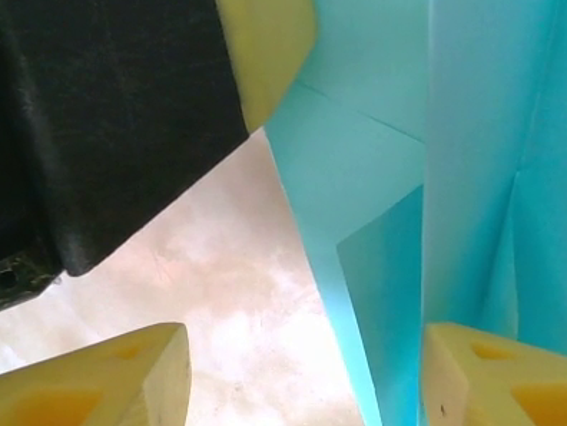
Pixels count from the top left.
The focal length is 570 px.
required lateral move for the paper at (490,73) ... right
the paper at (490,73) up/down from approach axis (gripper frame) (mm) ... up 37
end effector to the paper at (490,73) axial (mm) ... 32
